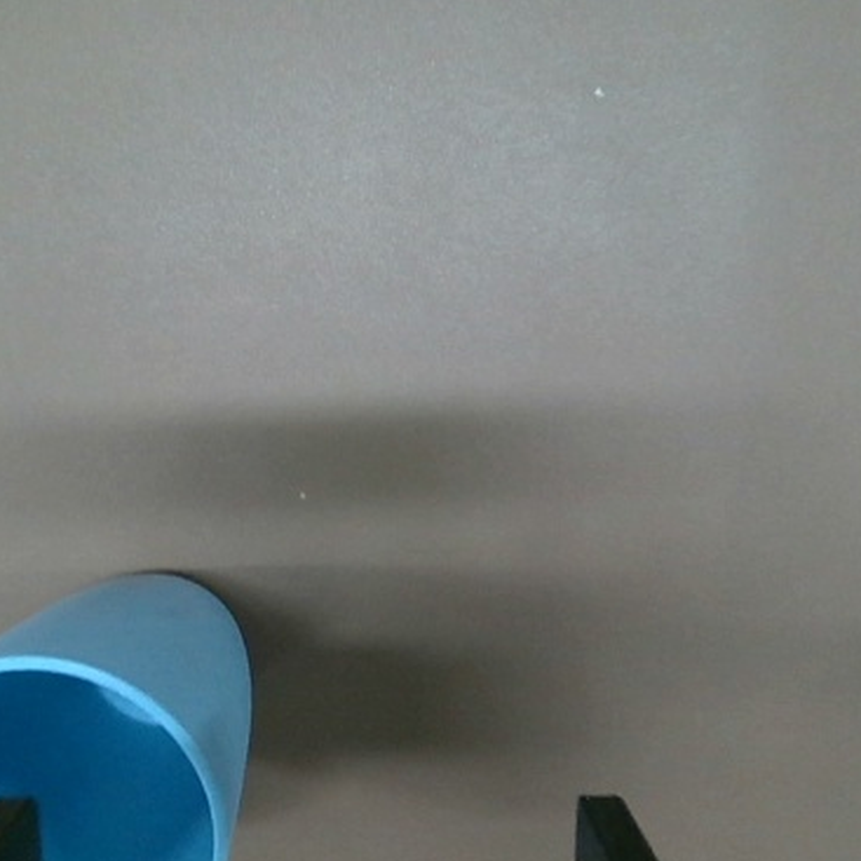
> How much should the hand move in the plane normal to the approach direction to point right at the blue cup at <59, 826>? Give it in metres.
It's 0.071m to the left and 0.037m down in the gripper's frame.
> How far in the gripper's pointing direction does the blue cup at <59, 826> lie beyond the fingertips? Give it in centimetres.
Roughly 7.0cm ahead of the tips.
